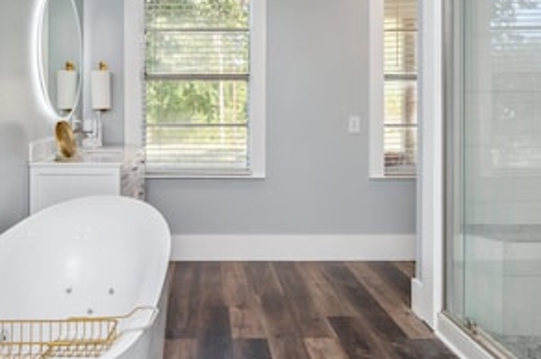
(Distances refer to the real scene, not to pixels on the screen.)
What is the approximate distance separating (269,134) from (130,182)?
123 cm

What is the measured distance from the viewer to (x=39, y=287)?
79.6 inches

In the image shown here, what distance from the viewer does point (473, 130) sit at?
2.41 meters

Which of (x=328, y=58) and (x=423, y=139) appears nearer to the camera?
(x=423, y=139)

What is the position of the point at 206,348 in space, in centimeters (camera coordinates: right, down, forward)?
(-32, 77, 241)

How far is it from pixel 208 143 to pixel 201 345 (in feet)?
5.39

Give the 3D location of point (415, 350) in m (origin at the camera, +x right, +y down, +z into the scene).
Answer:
(0.65, 0.77, 2.51)

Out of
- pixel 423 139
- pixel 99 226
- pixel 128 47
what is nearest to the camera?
pixel 99 226

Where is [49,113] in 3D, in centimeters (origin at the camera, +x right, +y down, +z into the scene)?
(-131, -39, 274)

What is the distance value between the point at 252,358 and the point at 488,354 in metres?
0.99

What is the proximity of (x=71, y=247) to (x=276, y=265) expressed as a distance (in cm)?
180

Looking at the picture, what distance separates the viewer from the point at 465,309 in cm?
253

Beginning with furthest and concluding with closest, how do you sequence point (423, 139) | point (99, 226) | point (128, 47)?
point (128, 47) > point (423, 139) > point (99, 226)

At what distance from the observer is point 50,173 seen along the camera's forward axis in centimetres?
250

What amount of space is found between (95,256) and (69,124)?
0.98 m

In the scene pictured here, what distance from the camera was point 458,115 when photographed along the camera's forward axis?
8.25 feet

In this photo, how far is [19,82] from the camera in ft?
7.56

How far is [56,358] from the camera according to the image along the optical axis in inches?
52.3

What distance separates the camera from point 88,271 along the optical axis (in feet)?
7.17

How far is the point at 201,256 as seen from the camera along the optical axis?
12.2 ft

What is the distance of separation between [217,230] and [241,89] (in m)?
1.07
